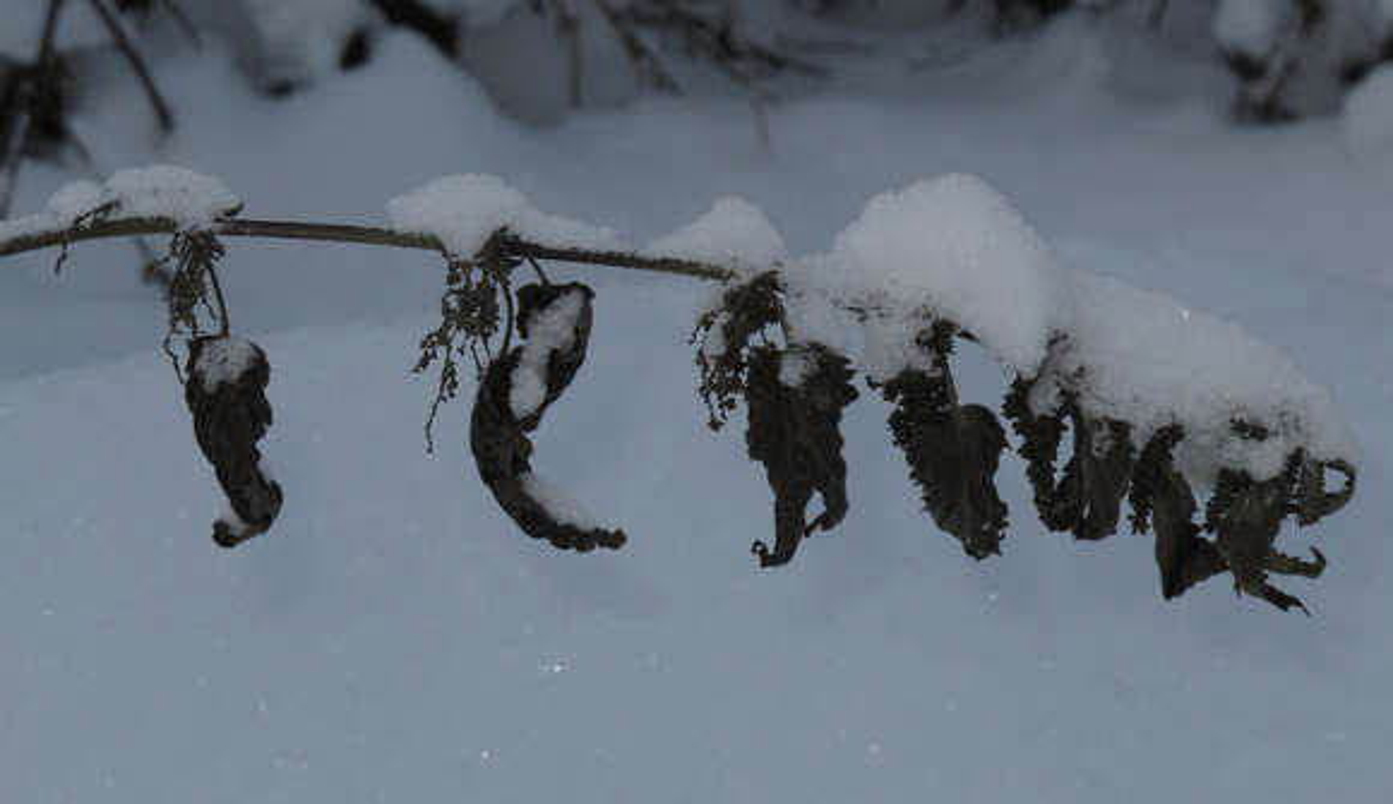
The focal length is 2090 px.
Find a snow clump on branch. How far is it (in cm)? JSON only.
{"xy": [488, 214], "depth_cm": 47.0}
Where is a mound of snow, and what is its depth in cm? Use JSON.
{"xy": [949, 267], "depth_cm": 46.8}
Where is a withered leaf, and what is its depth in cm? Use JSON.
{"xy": [512, 428], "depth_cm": 45.9}
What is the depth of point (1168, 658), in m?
0.62
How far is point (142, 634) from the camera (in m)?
0.61
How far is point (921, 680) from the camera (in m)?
0.61
